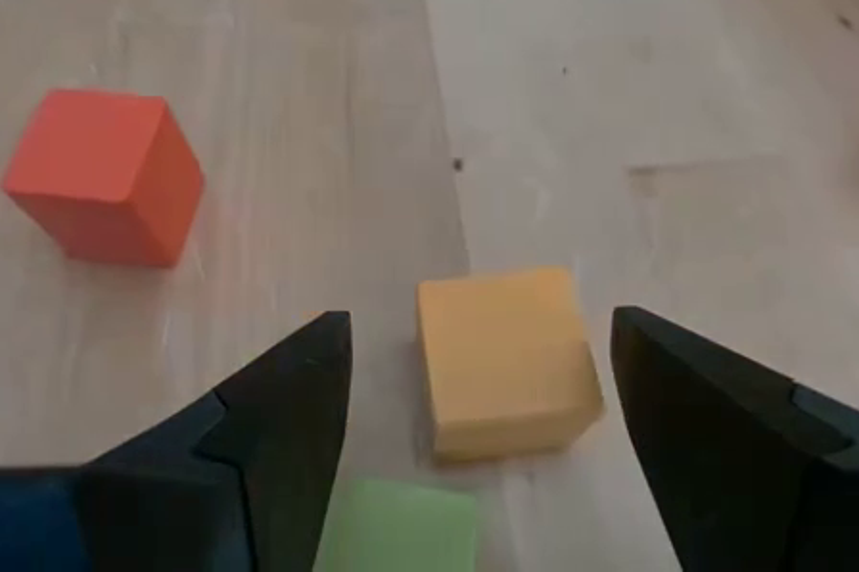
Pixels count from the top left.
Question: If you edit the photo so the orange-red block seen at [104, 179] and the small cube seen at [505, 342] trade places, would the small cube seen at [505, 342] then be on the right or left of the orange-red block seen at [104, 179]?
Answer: left

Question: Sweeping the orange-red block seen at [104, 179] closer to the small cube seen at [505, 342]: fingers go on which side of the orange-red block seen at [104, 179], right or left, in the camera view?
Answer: left

